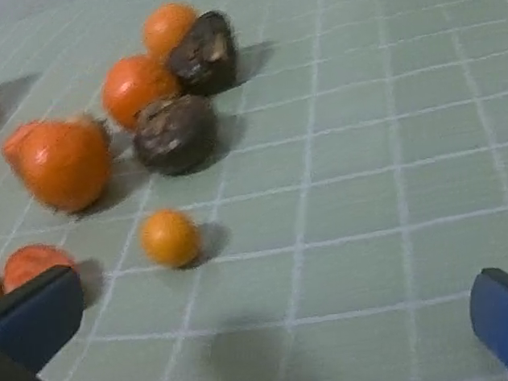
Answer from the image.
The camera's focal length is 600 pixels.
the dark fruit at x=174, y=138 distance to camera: 25.9 cm
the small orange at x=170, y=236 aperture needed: 2.2 cm
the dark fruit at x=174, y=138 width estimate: 4.0 cm
